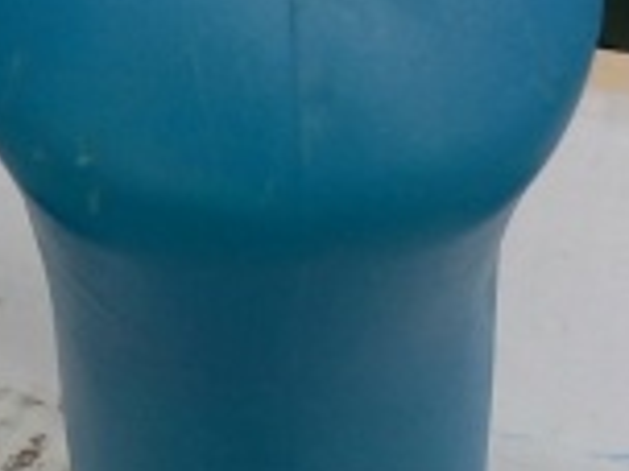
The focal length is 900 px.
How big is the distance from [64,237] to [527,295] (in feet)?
0.75

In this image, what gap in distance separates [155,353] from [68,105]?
0.02 meters

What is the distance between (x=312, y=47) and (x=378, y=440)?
1.38 inches

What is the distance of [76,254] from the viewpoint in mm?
59

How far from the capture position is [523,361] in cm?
24.9

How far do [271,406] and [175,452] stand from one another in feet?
0.04

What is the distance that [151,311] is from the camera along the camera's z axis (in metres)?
0.06

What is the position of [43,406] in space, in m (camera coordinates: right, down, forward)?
(-0.072, 0.046, 0.231)

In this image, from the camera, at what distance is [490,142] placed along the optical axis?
53 mm

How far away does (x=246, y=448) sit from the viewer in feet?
0.23

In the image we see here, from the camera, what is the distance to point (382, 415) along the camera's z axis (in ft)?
0.23

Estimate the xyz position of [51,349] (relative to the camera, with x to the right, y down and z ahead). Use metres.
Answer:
(-0.075, 0.032, 0.249)

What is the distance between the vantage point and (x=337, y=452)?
7.1 centimetres

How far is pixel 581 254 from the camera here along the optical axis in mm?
290

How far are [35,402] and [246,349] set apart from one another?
0.614ft

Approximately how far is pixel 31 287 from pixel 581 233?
17.6cm

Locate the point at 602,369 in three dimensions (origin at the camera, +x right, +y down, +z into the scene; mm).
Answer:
(75, 36, 247)

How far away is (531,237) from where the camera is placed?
11.75 inches
